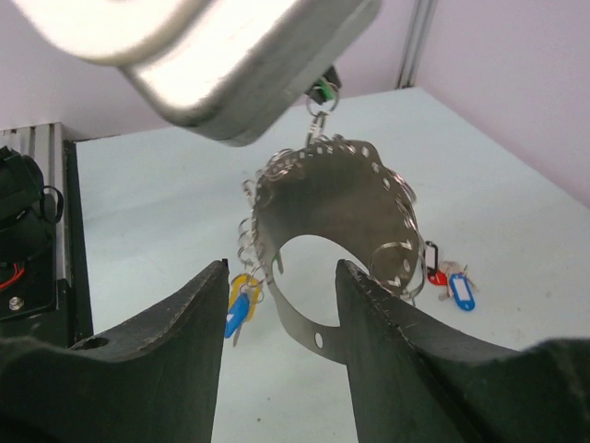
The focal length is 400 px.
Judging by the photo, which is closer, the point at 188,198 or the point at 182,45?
the point at 182,45

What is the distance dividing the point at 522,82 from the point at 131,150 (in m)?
0.659

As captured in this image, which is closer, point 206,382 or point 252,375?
point 206,382

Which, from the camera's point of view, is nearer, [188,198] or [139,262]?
[139,262]

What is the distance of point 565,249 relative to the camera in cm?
54.4

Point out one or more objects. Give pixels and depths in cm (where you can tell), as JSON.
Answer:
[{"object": "pale table", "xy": [536, 230], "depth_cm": 56.7}, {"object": "keyring", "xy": [342, 197]}]

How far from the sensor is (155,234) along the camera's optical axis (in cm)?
51.1

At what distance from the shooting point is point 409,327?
0.084 metres

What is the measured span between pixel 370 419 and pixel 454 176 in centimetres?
61.3

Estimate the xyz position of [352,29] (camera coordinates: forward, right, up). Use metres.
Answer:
(0.063, 0.009, 0.030)

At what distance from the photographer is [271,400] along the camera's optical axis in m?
0.372

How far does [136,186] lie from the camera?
57.8 cm

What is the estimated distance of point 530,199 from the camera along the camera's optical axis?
2.022 feet

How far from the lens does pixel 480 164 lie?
0.676m

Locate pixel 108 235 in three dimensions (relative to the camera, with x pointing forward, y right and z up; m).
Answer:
(0.506, -0.243, -0.019)

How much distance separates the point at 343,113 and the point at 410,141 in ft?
0.473

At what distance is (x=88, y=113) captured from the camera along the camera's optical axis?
0.698 m

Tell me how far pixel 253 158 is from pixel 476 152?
388 mm
